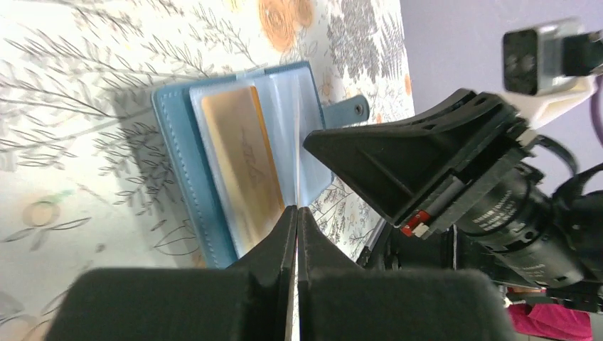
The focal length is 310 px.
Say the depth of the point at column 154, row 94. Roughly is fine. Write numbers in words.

Twelve centimetres

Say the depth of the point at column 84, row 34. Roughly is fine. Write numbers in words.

Eleven centimetres

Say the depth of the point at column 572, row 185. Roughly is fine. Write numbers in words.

Twenty centimetres

